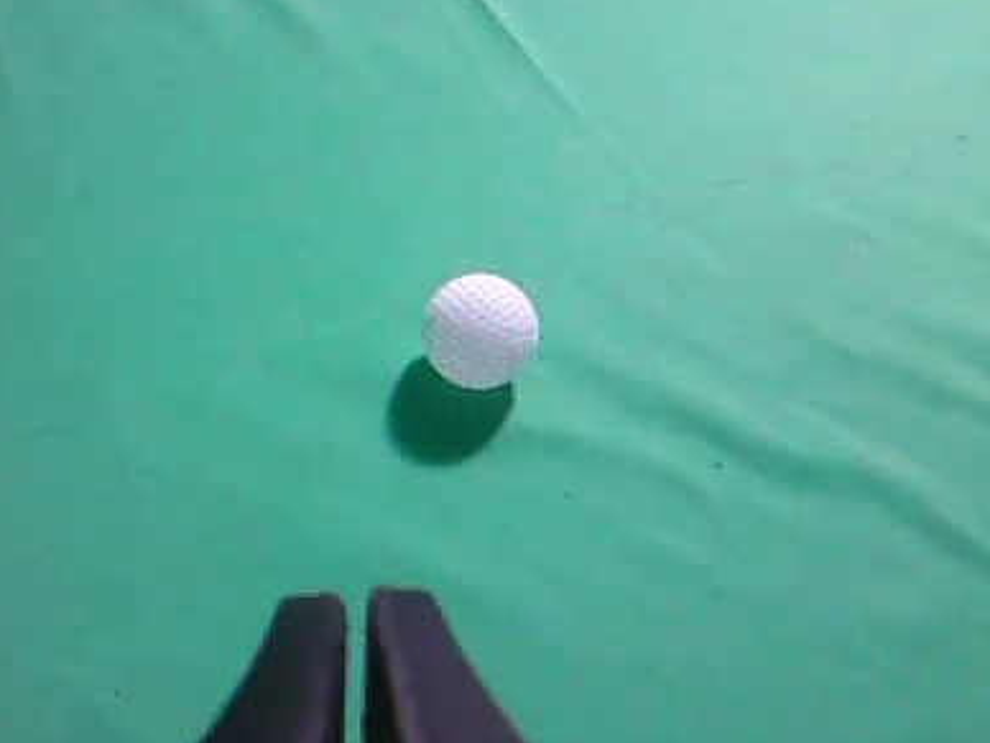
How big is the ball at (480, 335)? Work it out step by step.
Physical span: about 3.9 cm
Edge pixels: (480, 274), (480, 389)
Apparent span = 389 - 274 = 115 px
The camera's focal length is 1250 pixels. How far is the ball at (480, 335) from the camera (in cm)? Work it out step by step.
Distance = focal length * physical span / apparent span = 1250 * 3.9 / 115 = 42.4 cm
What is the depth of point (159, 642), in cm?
38.4
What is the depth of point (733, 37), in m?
0.575
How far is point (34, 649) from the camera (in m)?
0.383
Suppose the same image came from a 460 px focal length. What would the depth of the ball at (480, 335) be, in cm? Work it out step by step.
Distance = focal length * physical span / apparent span = 460 * 3.9 / 115 = 15.6 cm
